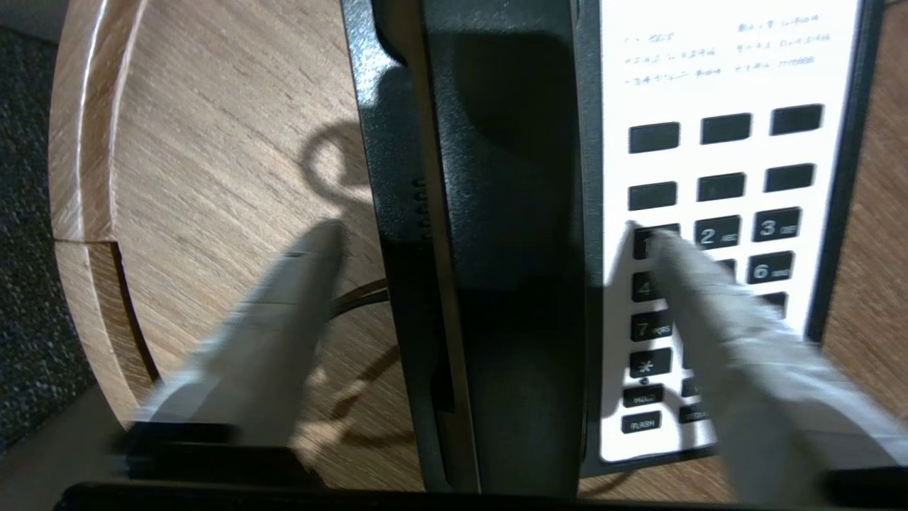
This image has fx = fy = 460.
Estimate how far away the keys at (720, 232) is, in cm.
15.0
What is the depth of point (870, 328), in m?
0.22
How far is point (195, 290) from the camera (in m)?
0.20
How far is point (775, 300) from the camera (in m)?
0.16
